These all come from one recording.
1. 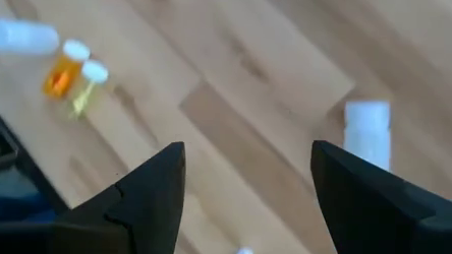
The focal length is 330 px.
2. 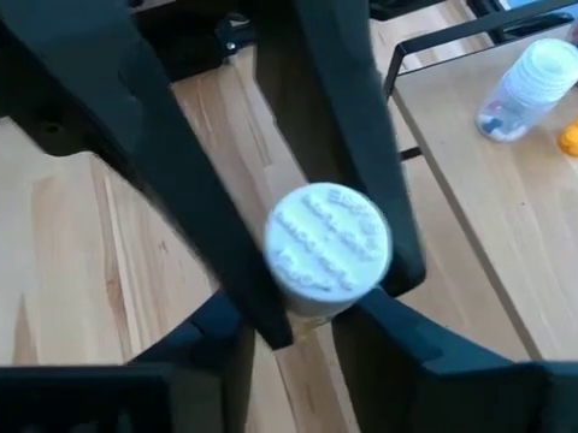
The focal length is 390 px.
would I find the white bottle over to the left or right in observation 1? Left.
